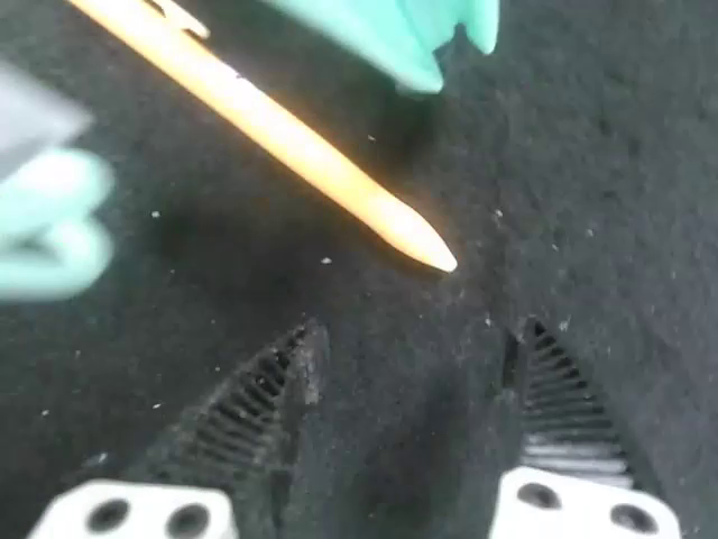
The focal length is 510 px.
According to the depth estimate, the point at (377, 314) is 0.15 m from the camera.
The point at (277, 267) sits 0.14 m from the camera.
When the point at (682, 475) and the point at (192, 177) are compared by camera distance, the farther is the point at (682, 475).
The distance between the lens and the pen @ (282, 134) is 0.13 m.
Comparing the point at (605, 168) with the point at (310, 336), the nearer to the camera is the point at (310, 336).
